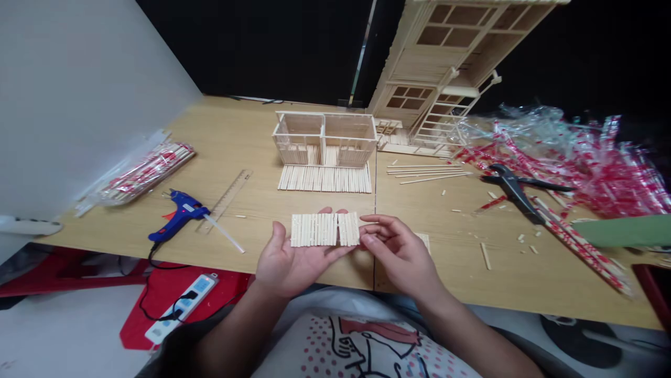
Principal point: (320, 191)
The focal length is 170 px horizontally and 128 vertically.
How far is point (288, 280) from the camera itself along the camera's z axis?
0.708 ft

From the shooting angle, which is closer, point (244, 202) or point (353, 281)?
point (353, 281)

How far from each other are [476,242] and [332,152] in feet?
1.300

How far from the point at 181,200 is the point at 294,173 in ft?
0.803

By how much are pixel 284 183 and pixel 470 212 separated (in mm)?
421

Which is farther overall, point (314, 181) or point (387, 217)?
point (314, 181)

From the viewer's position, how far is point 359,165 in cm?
39.0

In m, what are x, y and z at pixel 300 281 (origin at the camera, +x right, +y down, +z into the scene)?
(-0.026, 0.160, 0.221)

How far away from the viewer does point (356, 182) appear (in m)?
0.387

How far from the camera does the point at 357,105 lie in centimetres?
53.7

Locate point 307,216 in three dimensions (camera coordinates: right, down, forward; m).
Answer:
(-0.020, 0.051, 0.250)

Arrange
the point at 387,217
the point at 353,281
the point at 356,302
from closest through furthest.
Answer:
the point at 387,217
the point at 353,281
the point at 356,302

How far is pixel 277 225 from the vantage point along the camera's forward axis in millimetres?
244

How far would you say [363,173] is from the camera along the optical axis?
1.318ft

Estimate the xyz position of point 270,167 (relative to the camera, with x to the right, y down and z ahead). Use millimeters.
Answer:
(-125, -77, 412)

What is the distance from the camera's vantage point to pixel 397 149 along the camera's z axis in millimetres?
447

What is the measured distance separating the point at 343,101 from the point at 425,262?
1.960 ft

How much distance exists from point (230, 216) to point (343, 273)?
26.3cm

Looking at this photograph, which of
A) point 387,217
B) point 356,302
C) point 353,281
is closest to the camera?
point 387,217

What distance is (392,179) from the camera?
0.403m

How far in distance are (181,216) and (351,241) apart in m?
0.332

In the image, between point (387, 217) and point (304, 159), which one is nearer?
point (387, 217)

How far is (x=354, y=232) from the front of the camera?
0.235 metres
